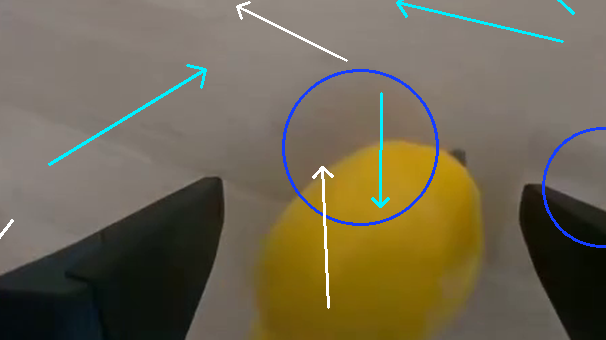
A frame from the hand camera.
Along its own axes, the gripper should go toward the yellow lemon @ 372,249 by 0.3 cm to the left and 0.6 cm down.
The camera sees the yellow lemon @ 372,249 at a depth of 9.9 cm.
